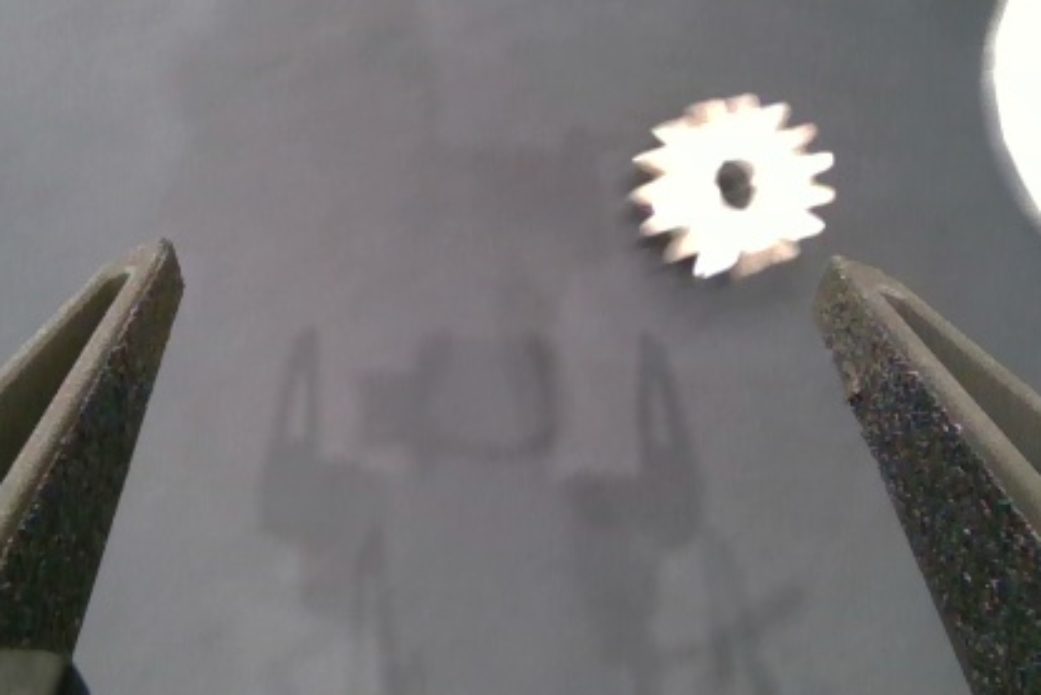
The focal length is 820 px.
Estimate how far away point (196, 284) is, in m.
0.263
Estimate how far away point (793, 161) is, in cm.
23.2
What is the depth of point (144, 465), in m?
0.260
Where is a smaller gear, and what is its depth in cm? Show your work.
Pixel: (728, 196)
Endpoints: (644, 218), (818, 153)
Span in pixels = √((818 - 644)² + (218 - 153)²) = 186 px
True span ≈ 5.4 cm
Distance from the camera = focal length · true span / span in pixels = 820 · 5.4 / 186 = 23.8 cm
